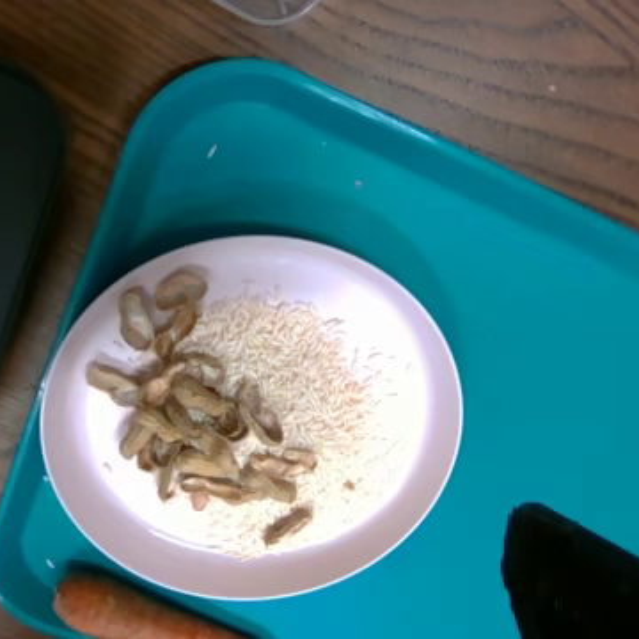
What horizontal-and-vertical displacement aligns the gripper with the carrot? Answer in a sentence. To aim the arm at the carrot, jog it 7.2 cm to the left and 18.7 cm down.
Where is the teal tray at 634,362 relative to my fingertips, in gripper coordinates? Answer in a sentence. In the gripper's frame, the offset from the fingertips to the teal tray at 634,362 is 18.7 cm to the right, 6.6 cm down and 16.6 cm forward.
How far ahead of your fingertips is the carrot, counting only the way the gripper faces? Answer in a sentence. Measured along the approach axis, the fingertips are short of the carrot by 12.8 cm.
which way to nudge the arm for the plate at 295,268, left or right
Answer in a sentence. Relative to the end effector, the plate falls on the right.
